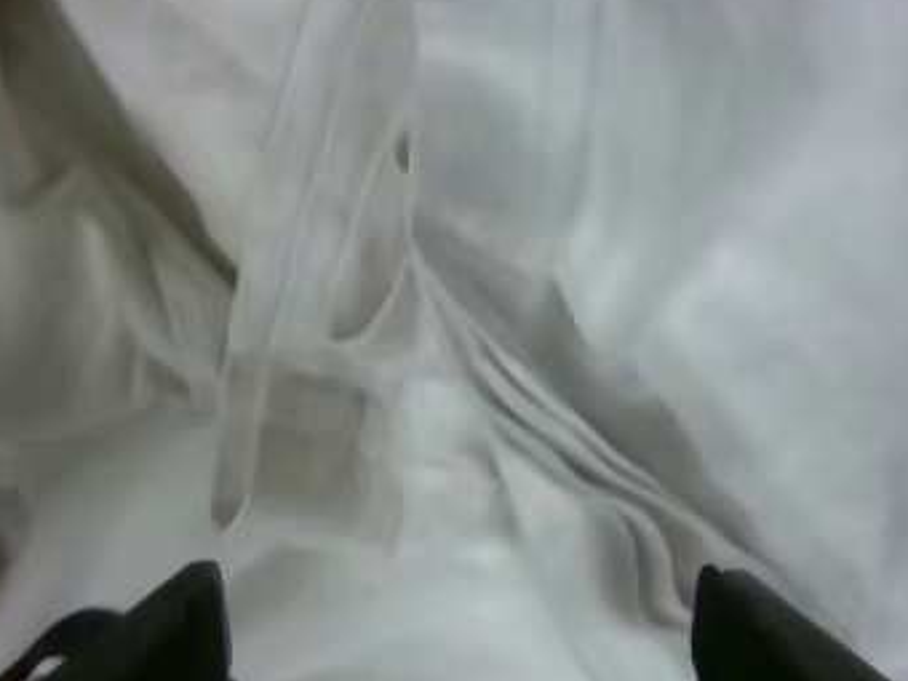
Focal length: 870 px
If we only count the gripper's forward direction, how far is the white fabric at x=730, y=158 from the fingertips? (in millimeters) About 70 mm
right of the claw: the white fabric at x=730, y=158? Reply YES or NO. YES
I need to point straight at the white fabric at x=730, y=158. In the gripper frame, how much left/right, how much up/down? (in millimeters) 42 mm right, 30 mm up
